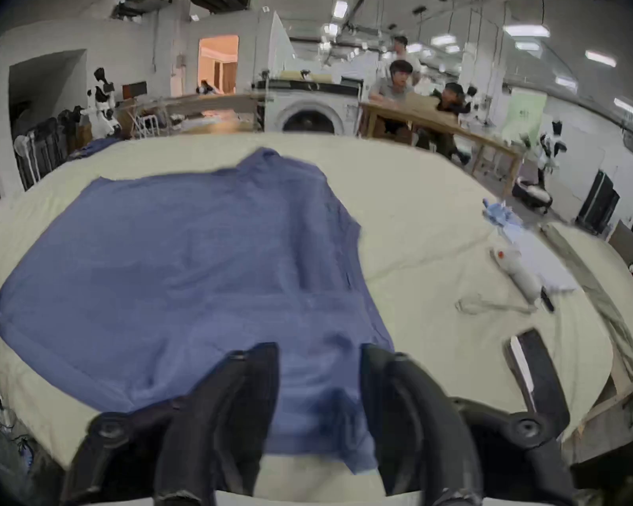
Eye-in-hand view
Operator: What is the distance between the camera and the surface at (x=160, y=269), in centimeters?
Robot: 23.7
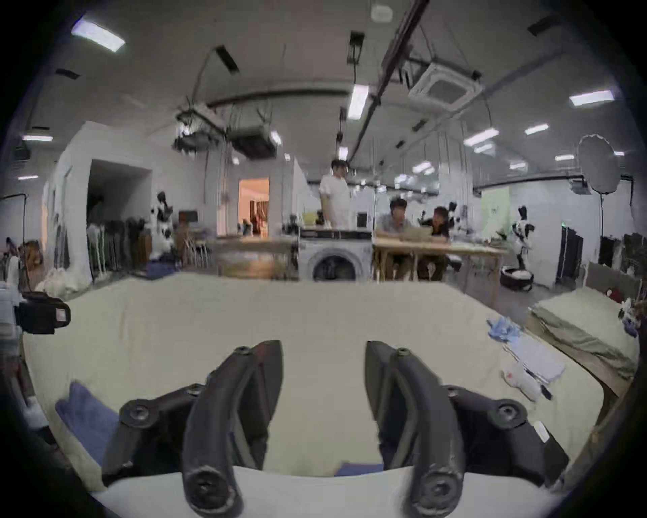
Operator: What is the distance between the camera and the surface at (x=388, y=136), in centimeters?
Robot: 751.9
